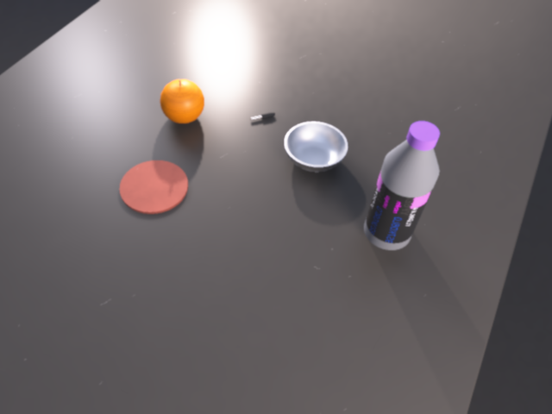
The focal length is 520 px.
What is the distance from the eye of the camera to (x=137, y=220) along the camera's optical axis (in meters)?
0.669

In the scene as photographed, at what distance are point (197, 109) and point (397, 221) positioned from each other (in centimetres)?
33.0

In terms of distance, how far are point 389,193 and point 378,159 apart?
0.178 meters

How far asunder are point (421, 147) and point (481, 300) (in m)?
0.210

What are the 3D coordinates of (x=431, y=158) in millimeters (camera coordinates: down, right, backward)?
(-51, 162, -556)

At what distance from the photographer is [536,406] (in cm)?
144.8

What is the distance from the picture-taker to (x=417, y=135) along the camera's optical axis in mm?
537

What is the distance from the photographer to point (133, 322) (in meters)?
0.583

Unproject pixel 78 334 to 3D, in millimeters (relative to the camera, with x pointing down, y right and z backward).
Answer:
(141, -218, -570)

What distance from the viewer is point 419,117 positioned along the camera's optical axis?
0.814 m

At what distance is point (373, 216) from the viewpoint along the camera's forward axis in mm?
635

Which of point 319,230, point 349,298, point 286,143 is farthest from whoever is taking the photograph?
point 286,143

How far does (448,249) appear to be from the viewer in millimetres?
666

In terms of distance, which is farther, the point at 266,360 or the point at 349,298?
the point at 349,298

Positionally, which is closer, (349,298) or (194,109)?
(349,298)

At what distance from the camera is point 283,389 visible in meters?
0.546

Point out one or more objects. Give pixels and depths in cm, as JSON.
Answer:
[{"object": "bowl", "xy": [316, 146], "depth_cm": 76.1}, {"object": "coaster", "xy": [153, 186], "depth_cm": 70.0}, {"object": "bottle", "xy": [403, 188], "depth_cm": 57.0}]

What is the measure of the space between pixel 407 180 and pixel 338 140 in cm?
20.2
